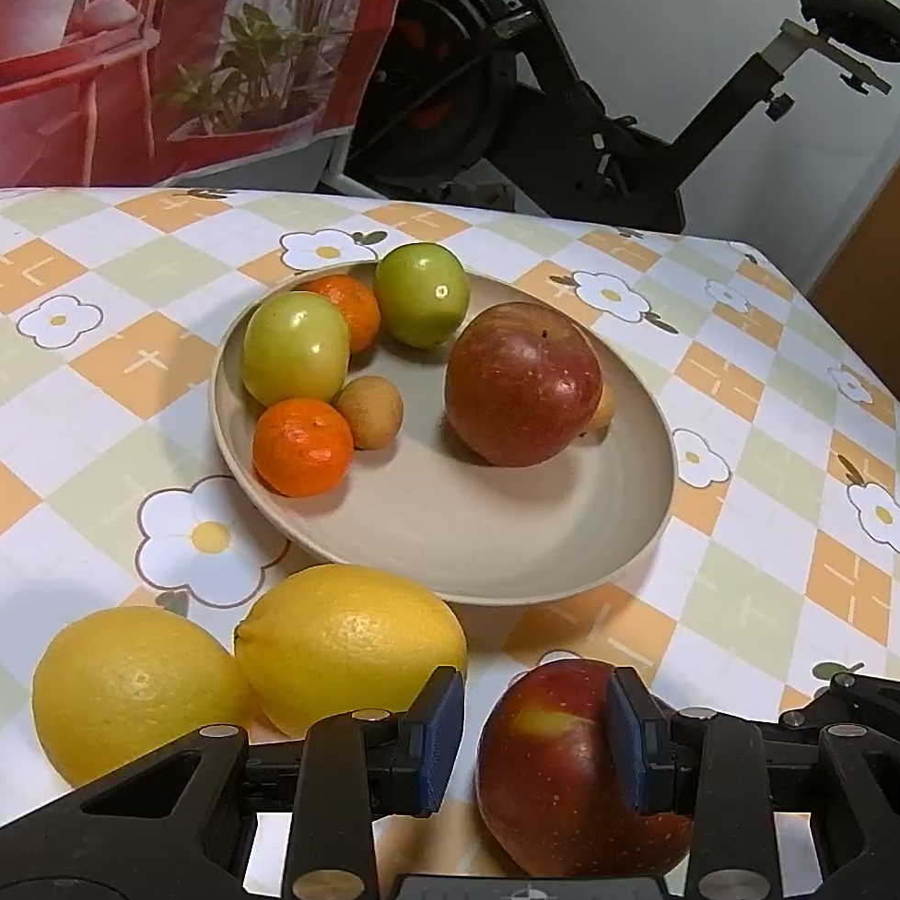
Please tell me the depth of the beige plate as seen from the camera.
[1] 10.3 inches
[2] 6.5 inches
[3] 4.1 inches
[1] 10.3 inches
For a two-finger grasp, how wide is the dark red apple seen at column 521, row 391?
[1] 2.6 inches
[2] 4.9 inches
[1] 2.6 inches
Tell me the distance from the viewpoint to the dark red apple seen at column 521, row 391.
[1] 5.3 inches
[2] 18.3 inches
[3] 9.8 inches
[3] 9.8 inches
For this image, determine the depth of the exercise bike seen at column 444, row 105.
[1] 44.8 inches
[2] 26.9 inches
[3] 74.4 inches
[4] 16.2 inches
[1] 44.8 inches
